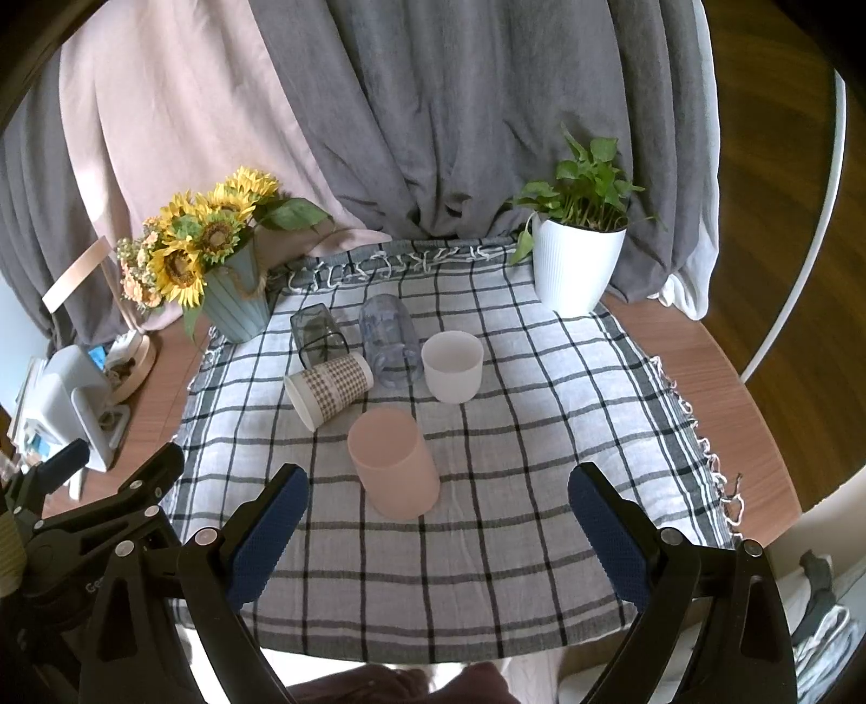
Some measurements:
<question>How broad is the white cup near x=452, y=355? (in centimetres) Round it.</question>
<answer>Around 6 cm.</answer>
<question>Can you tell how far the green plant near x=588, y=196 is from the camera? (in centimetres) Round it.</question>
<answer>Around 37 cm.</answer>
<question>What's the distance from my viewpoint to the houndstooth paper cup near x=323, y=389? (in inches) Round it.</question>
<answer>Around 13 in.</answer>
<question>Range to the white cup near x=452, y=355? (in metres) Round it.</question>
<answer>Around 0.35 m.</answer>
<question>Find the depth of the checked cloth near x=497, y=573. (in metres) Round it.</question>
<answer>Around 0.26 m.</answer>
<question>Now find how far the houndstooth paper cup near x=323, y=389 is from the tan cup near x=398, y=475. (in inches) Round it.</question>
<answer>Around 6 in.</answer>
